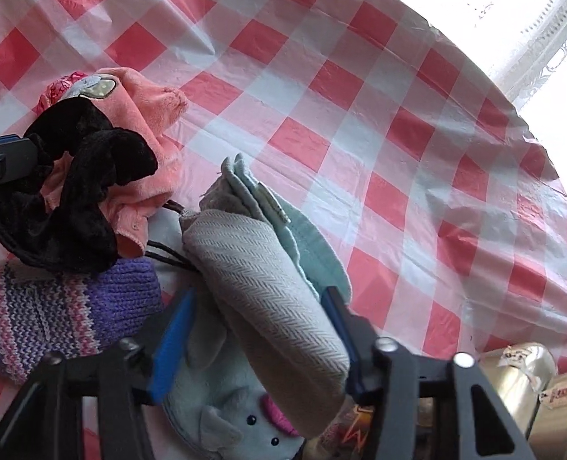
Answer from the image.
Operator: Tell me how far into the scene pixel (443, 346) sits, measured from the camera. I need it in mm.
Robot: 233 millimeters
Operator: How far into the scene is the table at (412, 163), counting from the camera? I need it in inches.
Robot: 12.4 inches
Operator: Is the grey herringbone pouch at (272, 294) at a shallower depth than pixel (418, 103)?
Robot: yes
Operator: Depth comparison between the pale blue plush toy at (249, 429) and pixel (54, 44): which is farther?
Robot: pixel (54, 44)
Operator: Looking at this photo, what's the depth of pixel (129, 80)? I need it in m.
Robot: 0.144 meters
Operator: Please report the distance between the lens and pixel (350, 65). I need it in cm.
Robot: 30.3 centimeters
